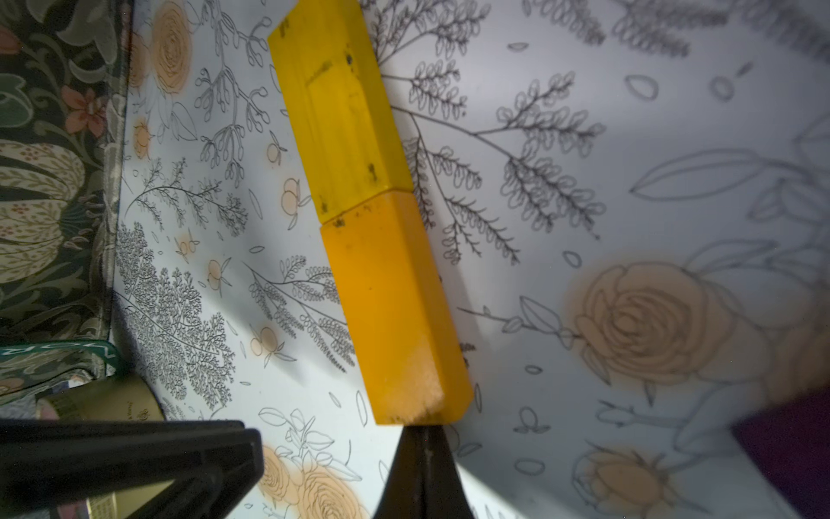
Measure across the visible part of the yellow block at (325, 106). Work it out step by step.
True size ≈ 3.1 cm
Edge pixels: (290, 117), (384, 90)
Size in the image = √((384 − 290)² + (117 − 90)²) = 98 px
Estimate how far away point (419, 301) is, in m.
0.079
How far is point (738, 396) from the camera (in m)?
0.062
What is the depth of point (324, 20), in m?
0.082
